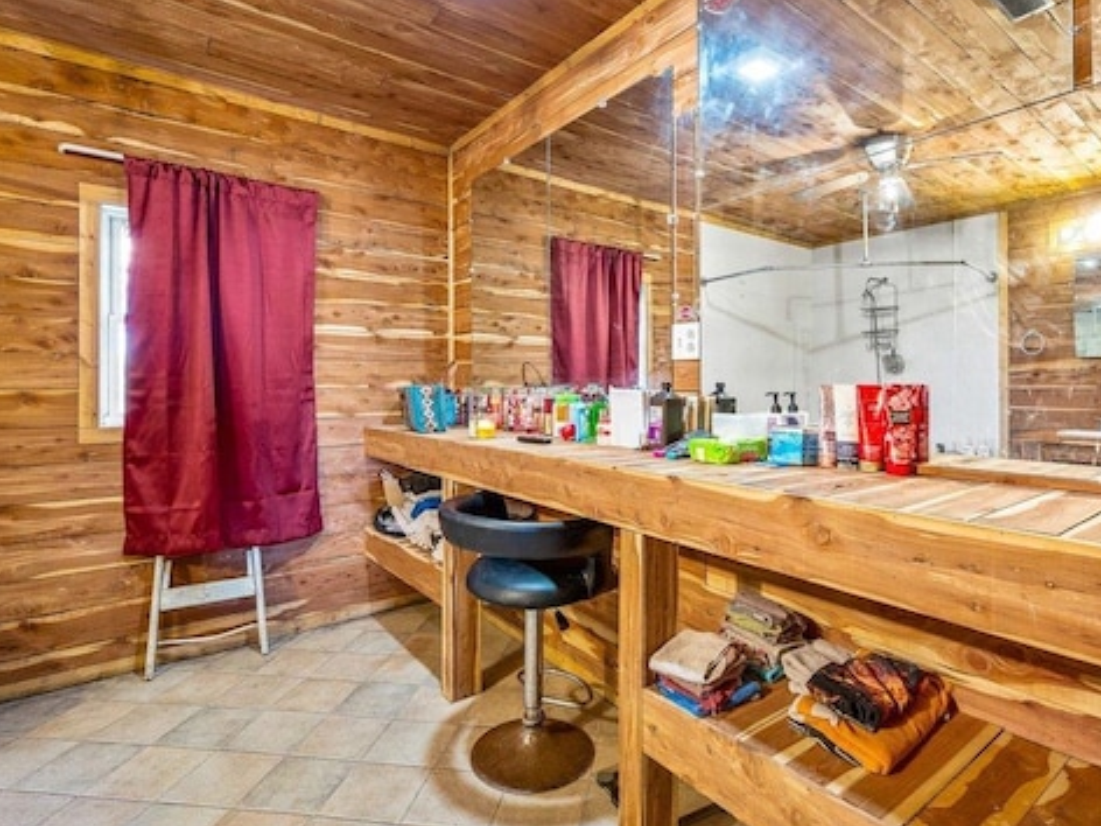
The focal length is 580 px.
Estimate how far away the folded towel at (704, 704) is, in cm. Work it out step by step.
Edge pixels: (656, 690), (763, 691)
Physical size ≈ 22.9 cm
Size in pixels = √((763 − 656)² + (691 − 690)²) = 107 px
Depth = focal length × physical size ÷ size in pixels = 580 × 22.9 ÷ 107 = 124.1 cm
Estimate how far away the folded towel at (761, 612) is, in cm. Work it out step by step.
Edge pixels: (728, 603), (807, 631)
Physical size ≈ 20.3 cm
Size in pixels = √((807 − 728)² + (631 − 603)²) = 84 px
Depth = focal length × physical size ÷ size in pixels = 580 × 20.3 ÷ 84 = 140.2 cm
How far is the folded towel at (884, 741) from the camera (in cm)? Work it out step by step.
Edge pixels: (793, 725), (953, 701)
Physical size ≈ 29.7 cm
Size in pixels = √((953 − 793)² + (725 − 701)²) = 162 px
Depth = focal length × physical size ÷ size in pixels = 580 × 29.7 ÷ 162 = 106.3 cm
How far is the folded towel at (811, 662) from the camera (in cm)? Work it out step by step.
Edge pixels: (791, 692), (846, 648)
Physical size ≈ 15.3 cm
Size in pixels = √((846 − 791)² + (692 − 648)²) = 70 px
Depth = focal length × physical size ÷ size in pixels = 580 × 15.3 ÷ 70 = 126.8 cm
